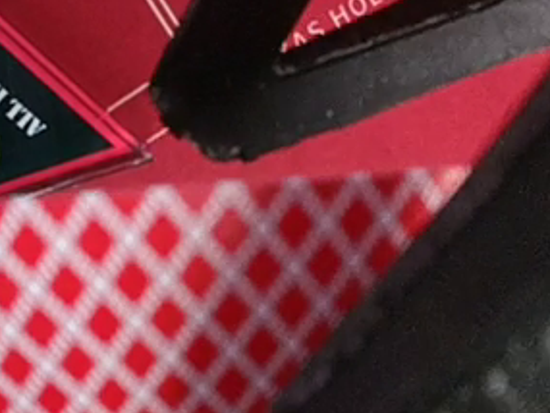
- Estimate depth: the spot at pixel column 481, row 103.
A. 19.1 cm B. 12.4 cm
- A
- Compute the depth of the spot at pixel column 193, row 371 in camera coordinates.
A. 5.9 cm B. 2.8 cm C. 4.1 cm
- C
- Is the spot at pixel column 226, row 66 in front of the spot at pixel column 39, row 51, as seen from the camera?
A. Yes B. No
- A
